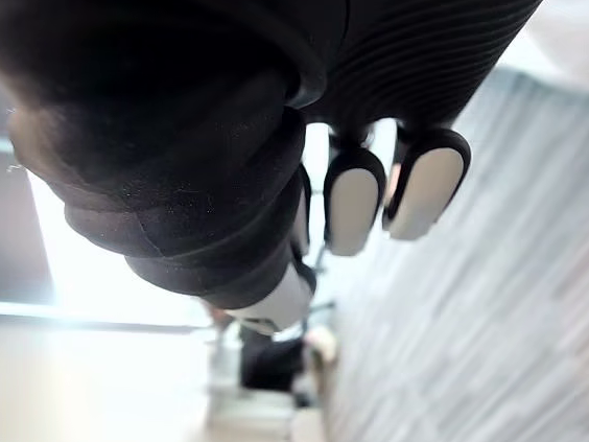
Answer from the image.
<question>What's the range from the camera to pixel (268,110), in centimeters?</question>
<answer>5.6 cm</answer>
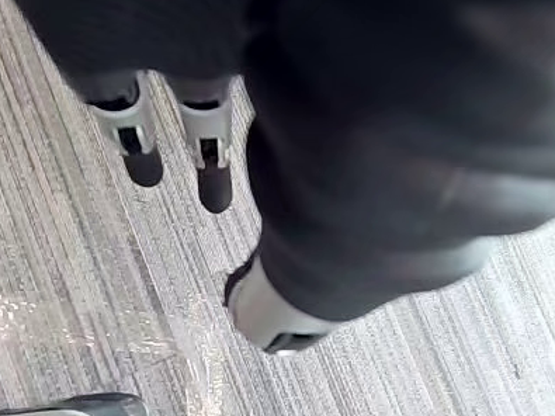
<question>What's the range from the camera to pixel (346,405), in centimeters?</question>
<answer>69.0 cm</answer>
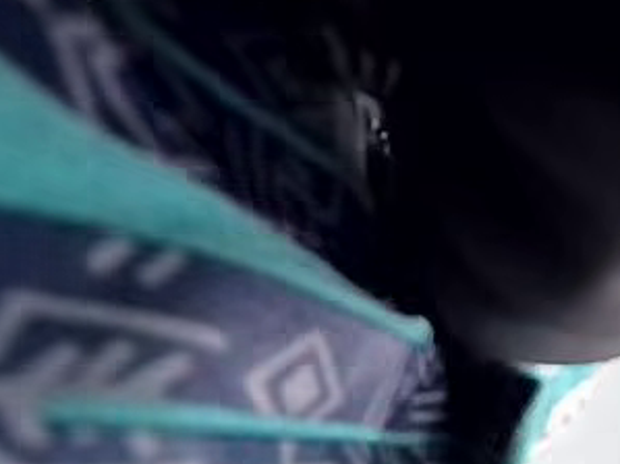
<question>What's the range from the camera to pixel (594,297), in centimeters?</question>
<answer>6.5 cm</answer>
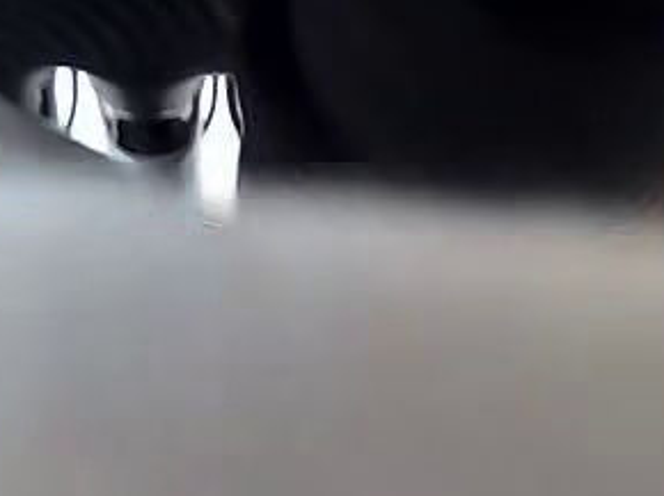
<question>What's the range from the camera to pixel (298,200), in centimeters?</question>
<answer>6.9 cm</answer>
